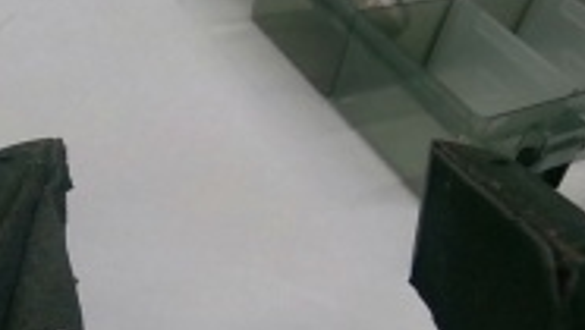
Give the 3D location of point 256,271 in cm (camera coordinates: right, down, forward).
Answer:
(-1.1, 3.2, 20.4)

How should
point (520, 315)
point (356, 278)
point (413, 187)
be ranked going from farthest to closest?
point (413, 187) > point (356, 278) > point (520, 315)

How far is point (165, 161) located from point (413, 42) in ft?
0.36

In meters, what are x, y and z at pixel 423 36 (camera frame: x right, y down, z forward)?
(0.049, -0.049, 0.277)

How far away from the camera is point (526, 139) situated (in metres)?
0.23

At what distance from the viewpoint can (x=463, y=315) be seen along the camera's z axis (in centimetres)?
10.0

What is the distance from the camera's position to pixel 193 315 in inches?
7.34

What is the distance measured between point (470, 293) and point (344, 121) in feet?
0.58

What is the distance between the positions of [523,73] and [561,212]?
0.574 feet

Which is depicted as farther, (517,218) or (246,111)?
(246,111)

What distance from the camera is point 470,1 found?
0.27m

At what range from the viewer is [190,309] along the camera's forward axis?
188mm

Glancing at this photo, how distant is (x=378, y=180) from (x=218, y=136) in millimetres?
59

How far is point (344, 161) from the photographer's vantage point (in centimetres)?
25.2

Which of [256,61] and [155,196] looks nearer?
[155,196]

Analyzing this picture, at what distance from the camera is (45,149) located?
0.10 metres

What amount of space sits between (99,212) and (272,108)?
0.09 metres

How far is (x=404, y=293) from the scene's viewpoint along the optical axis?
21.2 centimetres

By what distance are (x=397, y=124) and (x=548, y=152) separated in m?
0.05

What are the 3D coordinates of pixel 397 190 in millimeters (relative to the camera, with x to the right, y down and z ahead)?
(36, 9, 248)

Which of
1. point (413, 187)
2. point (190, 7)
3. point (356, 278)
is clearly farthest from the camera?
point (190, 7)

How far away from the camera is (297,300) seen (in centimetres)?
20.0

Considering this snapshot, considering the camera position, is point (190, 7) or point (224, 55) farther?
point (190, 7)
